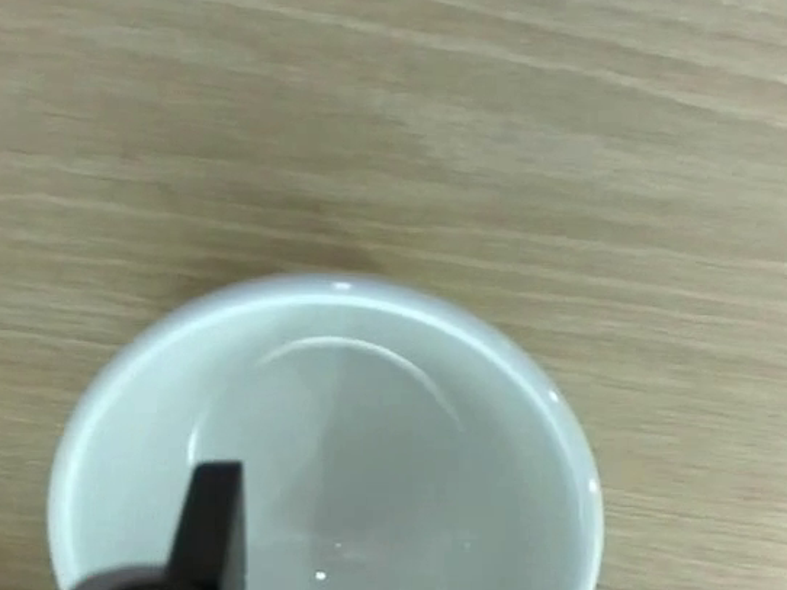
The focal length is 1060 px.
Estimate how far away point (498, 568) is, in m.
0.30
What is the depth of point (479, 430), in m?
0.31
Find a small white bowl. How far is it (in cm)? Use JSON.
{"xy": [328, 380], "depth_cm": 30.3}
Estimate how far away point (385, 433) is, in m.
0.31
